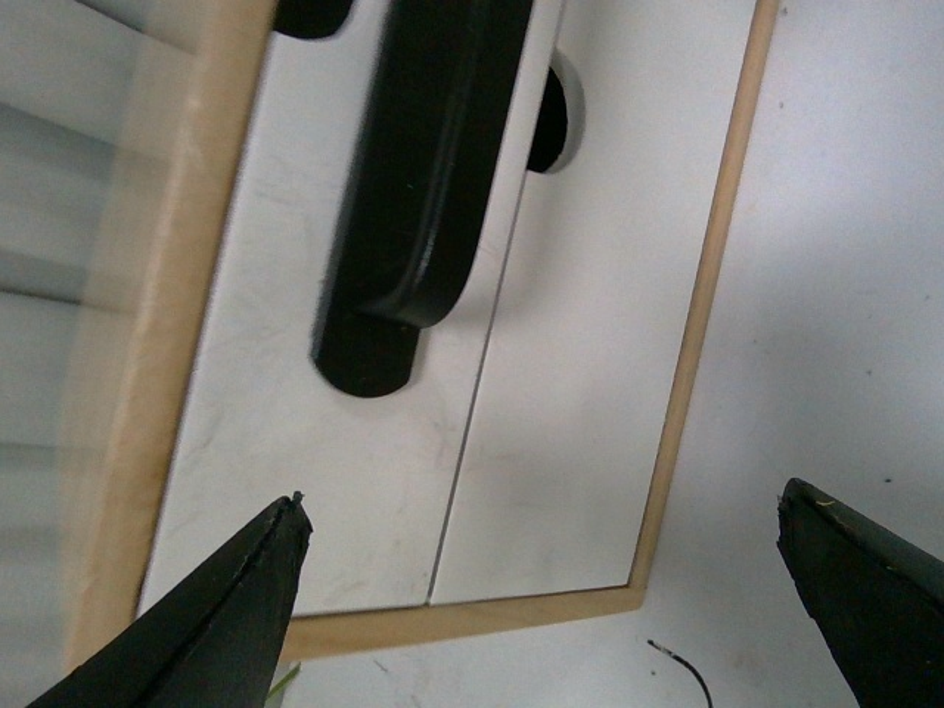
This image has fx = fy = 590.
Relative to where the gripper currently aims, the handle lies 2 cm to the left and 4 cm up.
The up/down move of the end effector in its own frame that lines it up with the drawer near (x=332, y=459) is 3 cm down.
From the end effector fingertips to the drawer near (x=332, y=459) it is 7 cm.
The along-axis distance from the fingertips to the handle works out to 6 cm.
